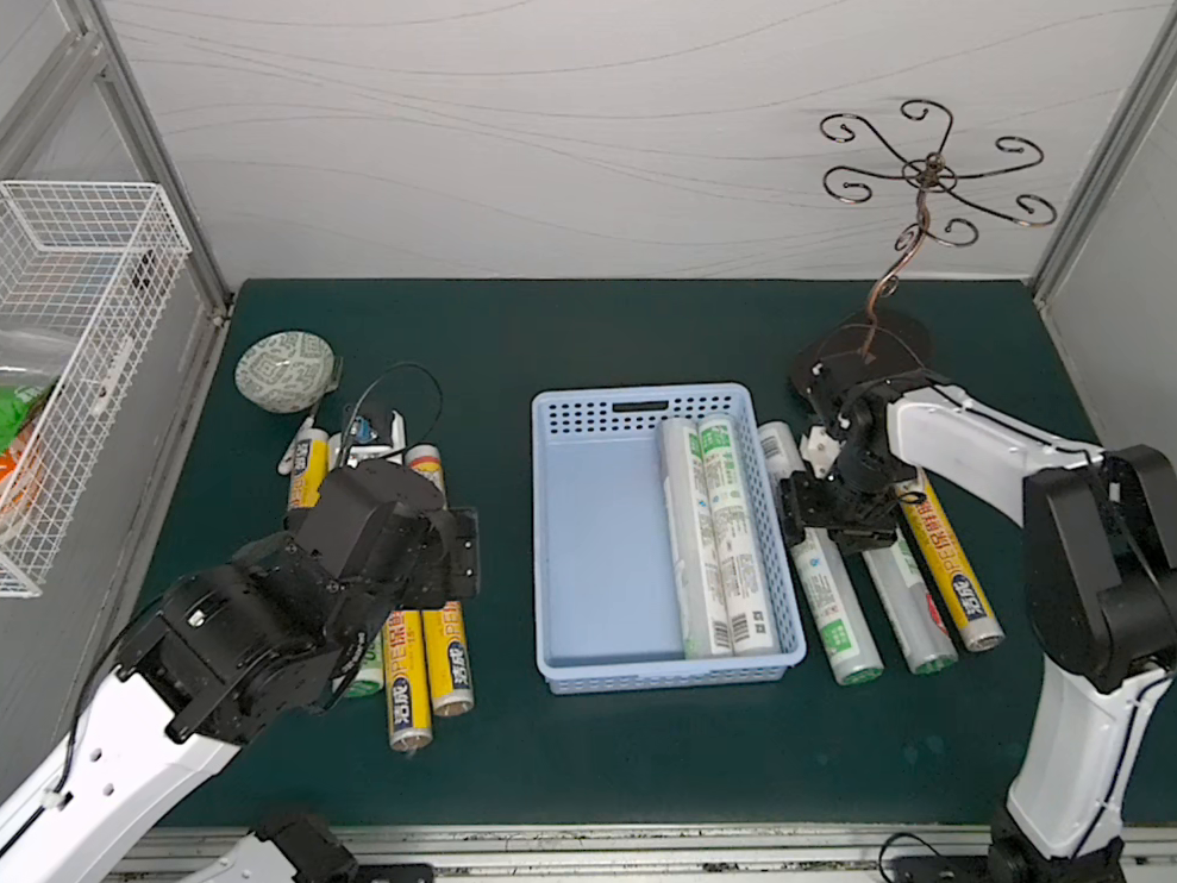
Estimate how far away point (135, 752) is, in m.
0.42
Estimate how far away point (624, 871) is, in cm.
77.9
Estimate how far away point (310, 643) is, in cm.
45.4
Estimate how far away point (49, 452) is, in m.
0.62
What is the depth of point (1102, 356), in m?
1.17
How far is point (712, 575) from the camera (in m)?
0.91
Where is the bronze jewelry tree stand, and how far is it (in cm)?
(868, 354), 112.9 cm
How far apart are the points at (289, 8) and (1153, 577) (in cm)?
94.2
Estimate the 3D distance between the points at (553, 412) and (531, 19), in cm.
44.2
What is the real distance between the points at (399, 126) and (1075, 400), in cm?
92.6
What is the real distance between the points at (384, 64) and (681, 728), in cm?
78.9
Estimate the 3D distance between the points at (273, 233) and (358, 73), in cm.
28.2
